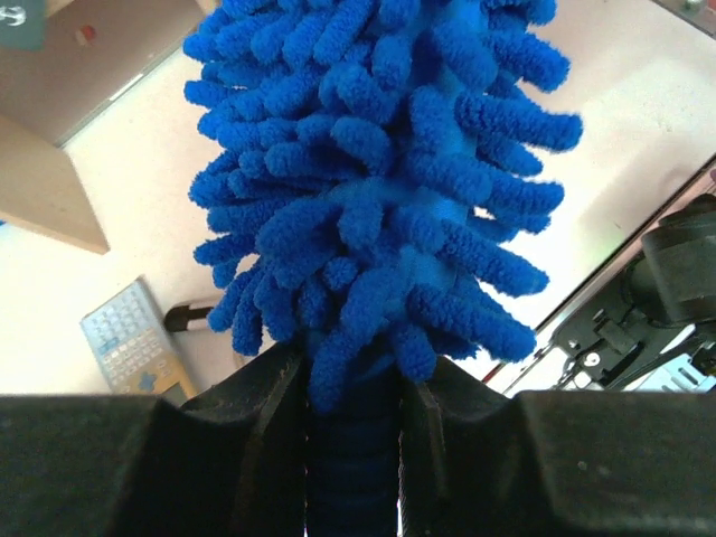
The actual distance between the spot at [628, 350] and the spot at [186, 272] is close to 44 cm.
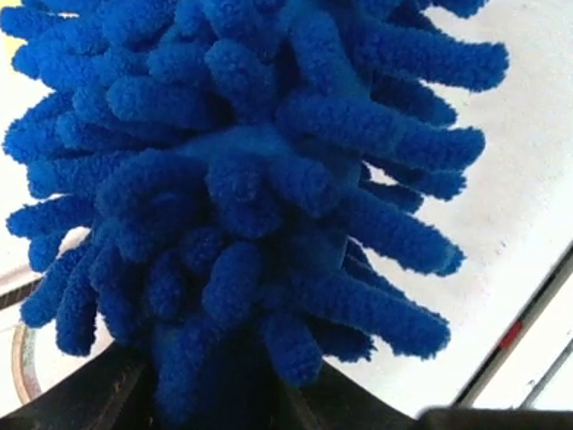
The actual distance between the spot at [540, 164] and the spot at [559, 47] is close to 5 cm.
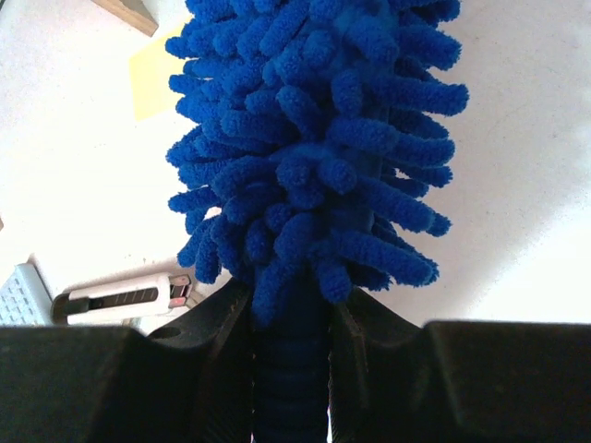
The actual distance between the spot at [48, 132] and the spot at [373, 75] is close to 34 cm.
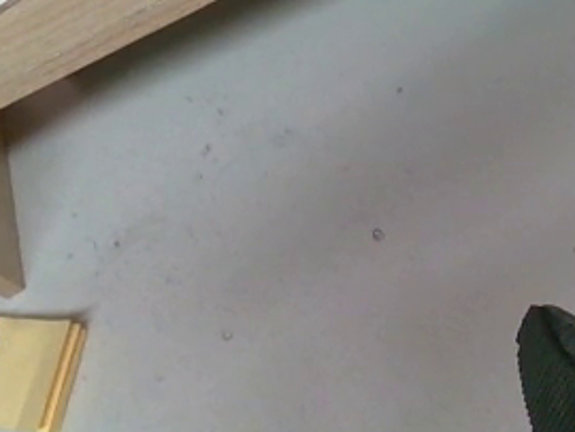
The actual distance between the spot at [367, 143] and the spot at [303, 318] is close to 8 cm.
